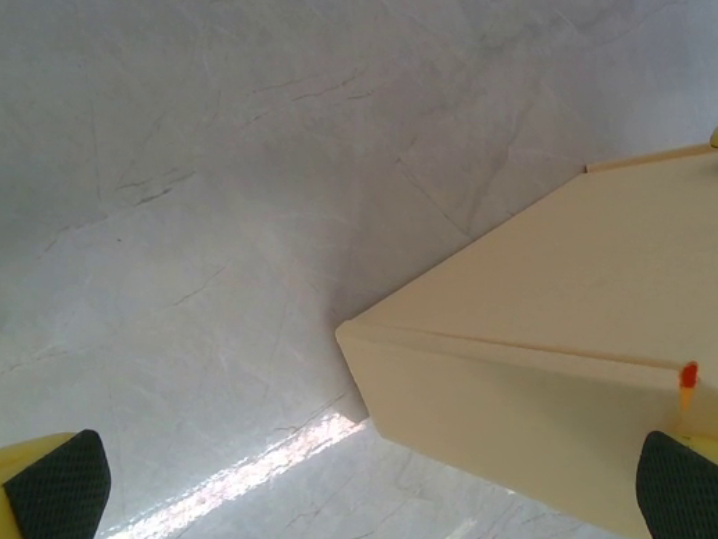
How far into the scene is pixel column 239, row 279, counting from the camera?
About 153 mm from the camera.
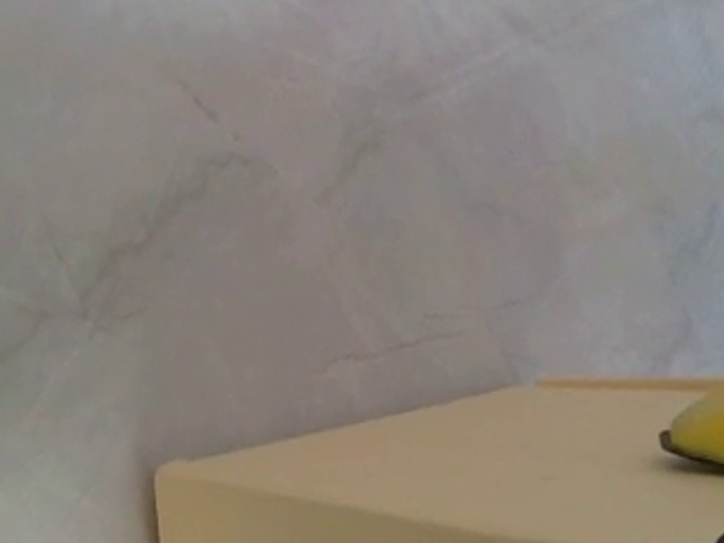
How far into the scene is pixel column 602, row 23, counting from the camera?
About 445 mm from the camera.
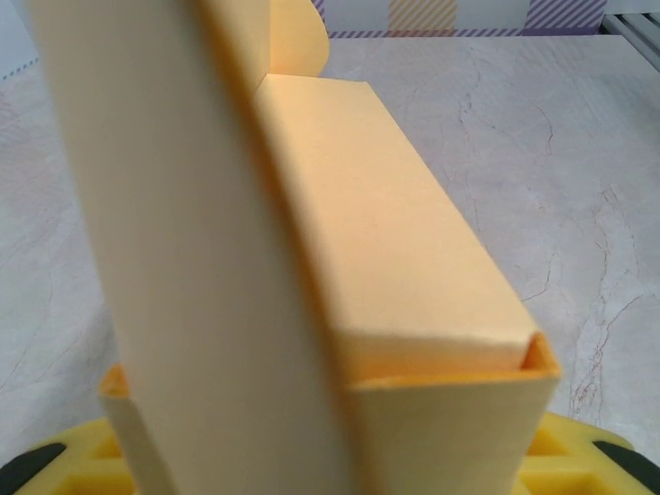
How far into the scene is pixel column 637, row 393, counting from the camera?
About 162 mm from the camera.
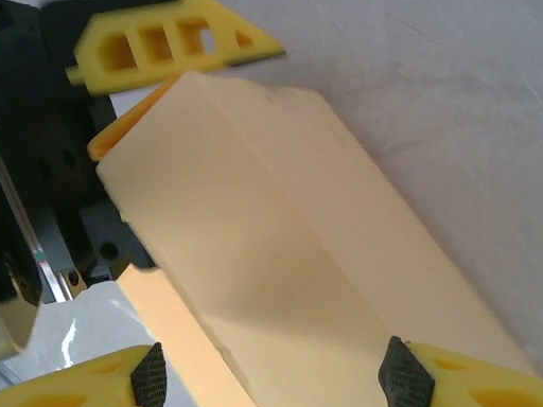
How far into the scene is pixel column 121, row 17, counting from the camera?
About 117 mm from the camera.
